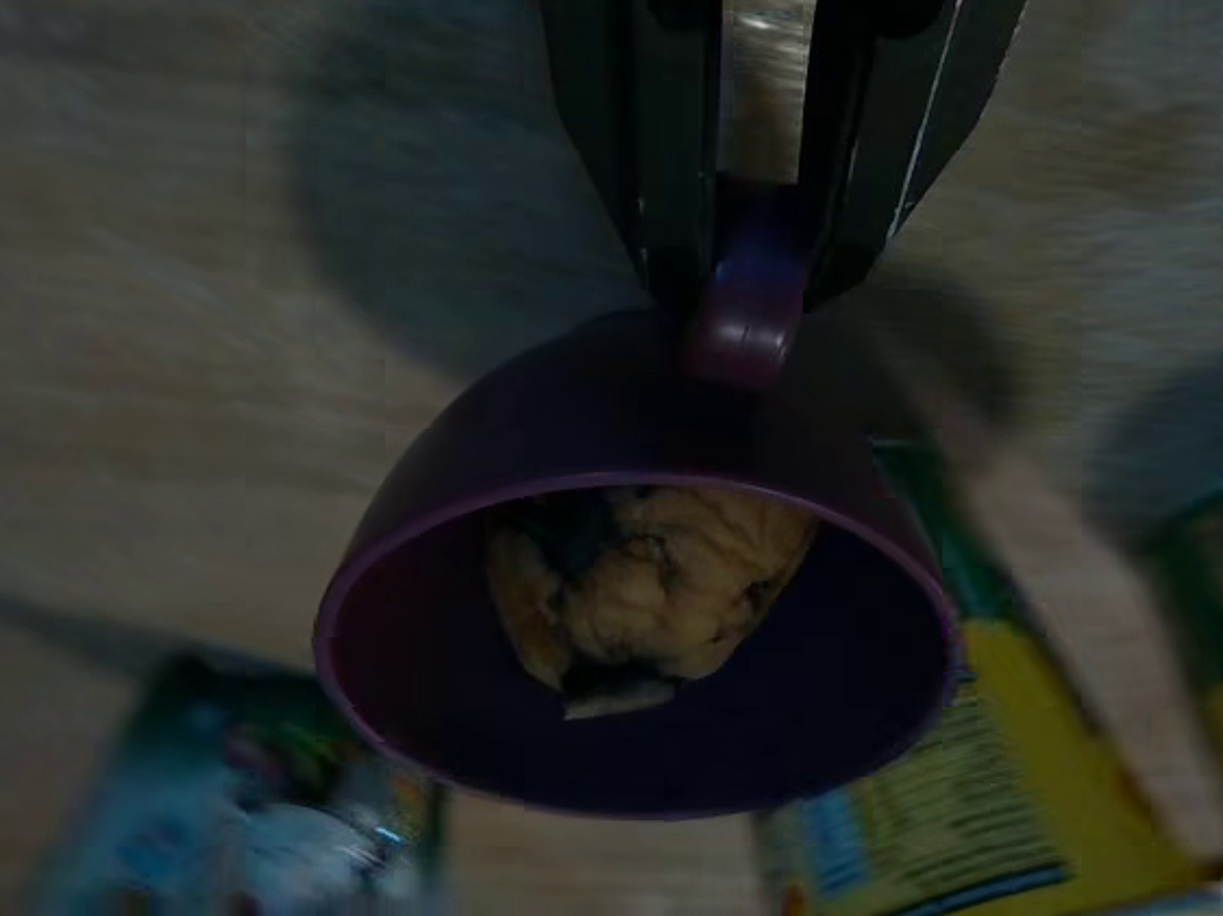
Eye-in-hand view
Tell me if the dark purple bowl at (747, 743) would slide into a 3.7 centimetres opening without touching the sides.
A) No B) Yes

A) No

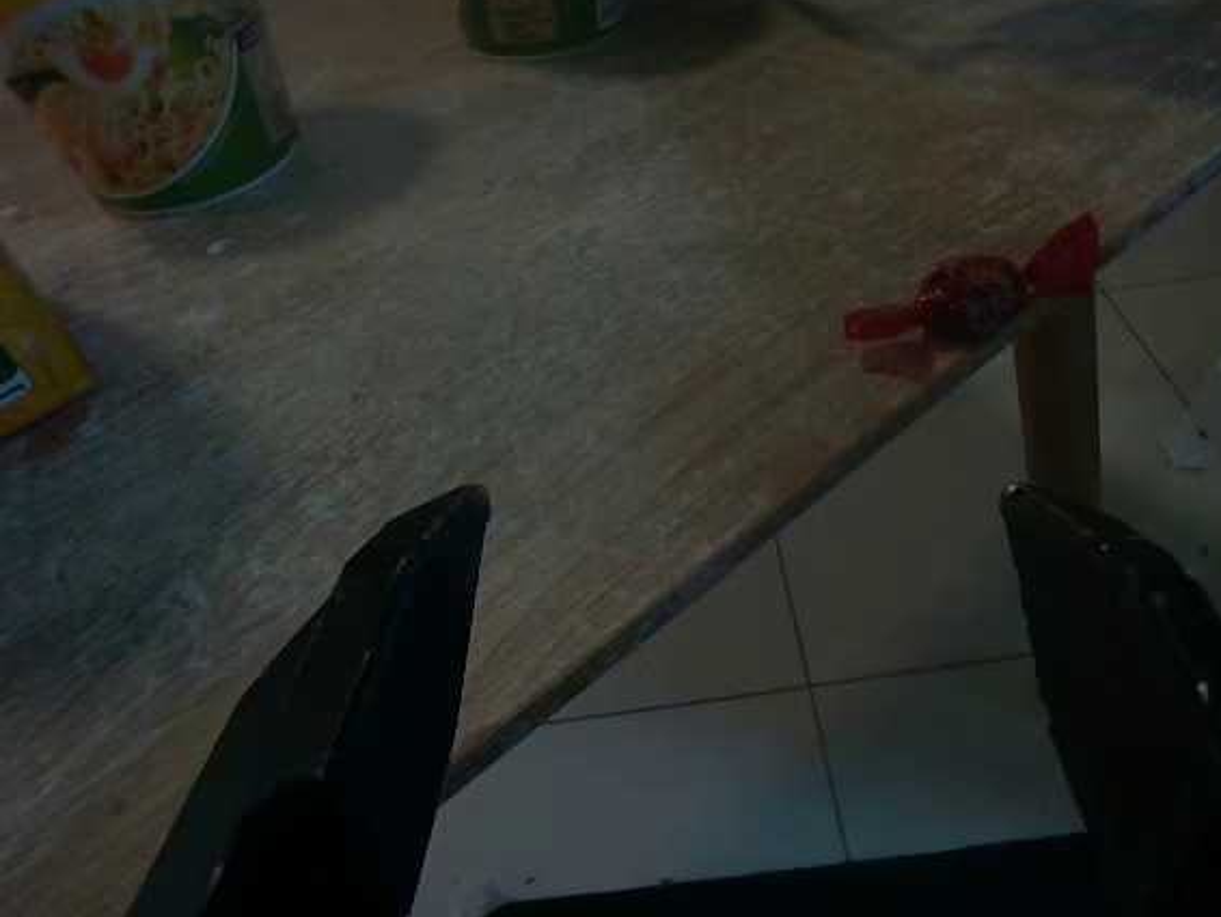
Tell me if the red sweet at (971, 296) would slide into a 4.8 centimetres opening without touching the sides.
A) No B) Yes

B) Yes

